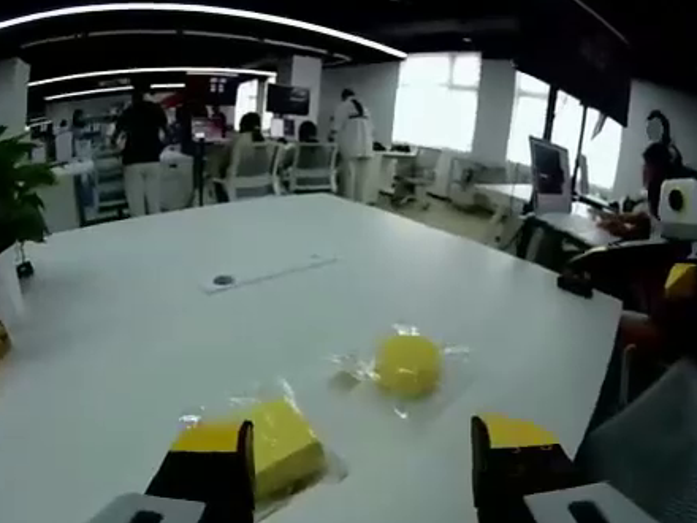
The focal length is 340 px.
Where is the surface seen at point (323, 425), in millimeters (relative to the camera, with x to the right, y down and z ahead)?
(-27, 169, 317)

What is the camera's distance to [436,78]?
4.985 m

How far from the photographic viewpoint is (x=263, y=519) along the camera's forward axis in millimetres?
209

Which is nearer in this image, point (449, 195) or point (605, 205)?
point (605, 205)

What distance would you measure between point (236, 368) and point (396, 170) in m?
4.842

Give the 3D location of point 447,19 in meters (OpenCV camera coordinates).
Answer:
(1.310, -3.320, 3.580)

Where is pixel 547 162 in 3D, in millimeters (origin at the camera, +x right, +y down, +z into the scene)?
(635, -322, 910)

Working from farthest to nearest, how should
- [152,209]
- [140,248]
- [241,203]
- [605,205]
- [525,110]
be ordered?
[525,110], [152,209], [605,205], [241,203], [140,248]

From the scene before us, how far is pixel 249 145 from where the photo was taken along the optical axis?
2.592 metres

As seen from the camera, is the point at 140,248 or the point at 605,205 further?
the point at 605,205

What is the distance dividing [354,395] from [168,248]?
595 mm

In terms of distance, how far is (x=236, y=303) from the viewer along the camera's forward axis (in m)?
0.528

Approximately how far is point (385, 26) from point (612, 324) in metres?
5.179

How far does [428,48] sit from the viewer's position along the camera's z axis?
15.840 ft

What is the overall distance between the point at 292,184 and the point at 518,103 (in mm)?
3598

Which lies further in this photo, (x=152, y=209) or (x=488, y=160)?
(x=488, y=160)

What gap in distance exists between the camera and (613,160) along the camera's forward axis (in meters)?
3.299

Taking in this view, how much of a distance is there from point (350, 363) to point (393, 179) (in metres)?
4.750

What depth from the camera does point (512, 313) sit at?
1.853 feet

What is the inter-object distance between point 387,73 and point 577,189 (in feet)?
16.609

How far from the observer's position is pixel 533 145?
0.854 m

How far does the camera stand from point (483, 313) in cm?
56.0

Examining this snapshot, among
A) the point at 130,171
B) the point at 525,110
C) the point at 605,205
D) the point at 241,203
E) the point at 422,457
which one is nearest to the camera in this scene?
the point at 422,457
